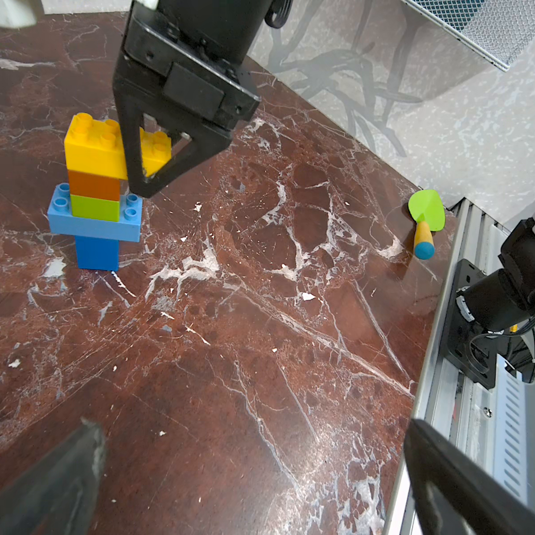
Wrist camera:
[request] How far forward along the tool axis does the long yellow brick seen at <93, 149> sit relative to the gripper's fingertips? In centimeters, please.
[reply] Roughly 13.5 cm.
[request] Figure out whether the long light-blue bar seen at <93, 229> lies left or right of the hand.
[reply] Left.
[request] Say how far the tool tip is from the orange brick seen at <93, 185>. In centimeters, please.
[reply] Roughly 18.5 cm.
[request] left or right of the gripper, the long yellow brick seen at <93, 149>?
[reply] Left.
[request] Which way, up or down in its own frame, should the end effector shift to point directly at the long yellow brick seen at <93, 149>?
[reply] Up.
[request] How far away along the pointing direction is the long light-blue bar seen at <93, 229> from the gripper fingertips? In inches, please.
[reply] Roughly 6.1 in.
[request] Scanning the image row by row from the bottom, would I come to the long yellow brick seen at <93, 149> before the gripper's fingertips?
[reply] No.
